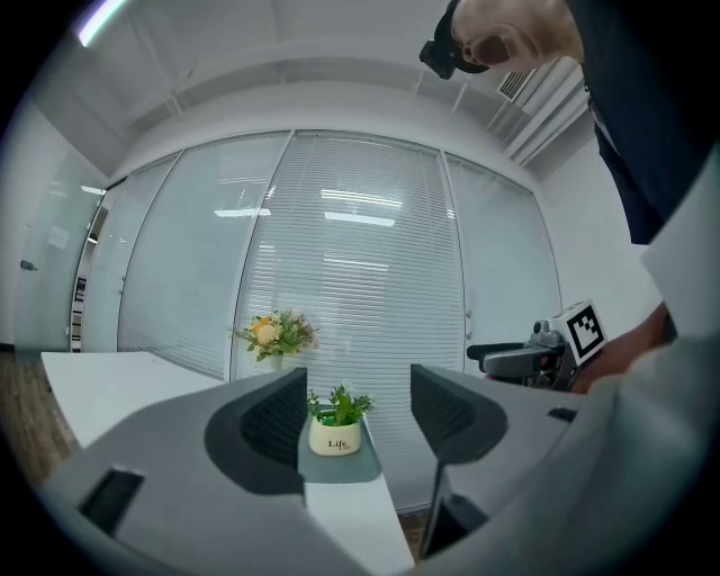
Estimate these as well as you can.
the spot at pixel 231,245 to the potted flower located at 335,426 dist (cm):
80.8
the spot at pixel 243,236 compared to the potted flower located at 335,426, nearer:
potted flower located at 335,426
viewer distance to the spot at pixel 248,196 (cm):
69.3
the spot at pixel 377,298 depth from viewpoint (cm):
68.4
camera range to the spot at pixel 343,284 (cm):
68.3
